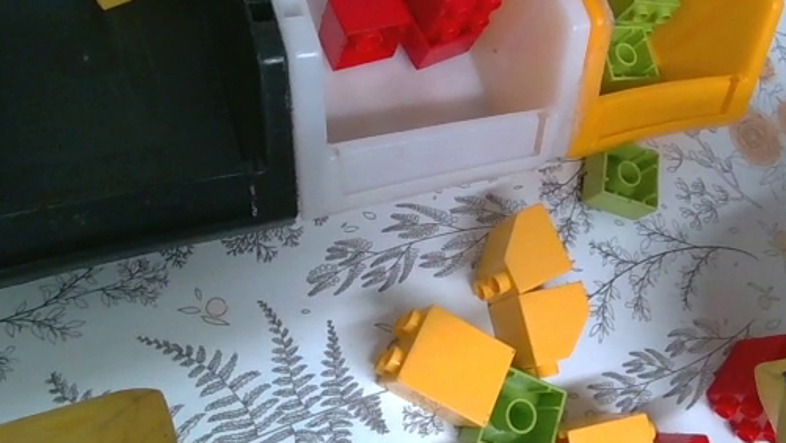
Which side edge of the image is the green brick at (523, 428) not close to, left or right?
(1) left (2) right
1
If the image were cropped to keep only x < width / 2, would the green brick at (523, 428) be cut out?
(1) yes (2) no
1
